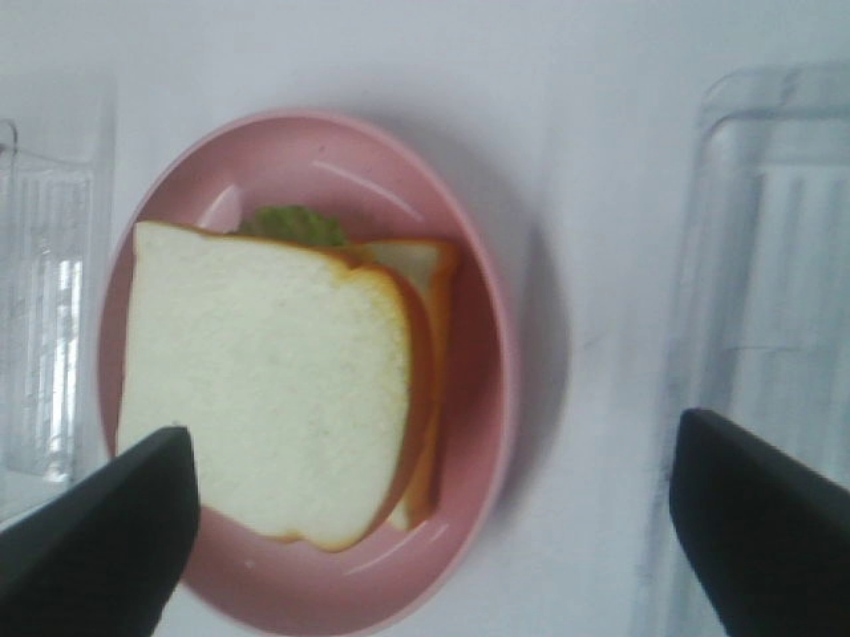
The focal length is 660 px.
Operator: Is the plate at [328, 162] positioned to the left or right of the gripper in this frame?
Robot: Left
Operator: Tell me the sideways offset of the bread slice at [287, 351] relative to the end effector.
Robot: Left: 4.7 centimeters
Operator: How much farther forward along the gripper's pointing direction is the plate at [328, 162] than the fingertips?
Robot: 17.6 centimeters
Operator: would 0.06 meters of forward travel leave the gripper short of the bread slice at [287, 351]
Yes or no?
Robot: Yes
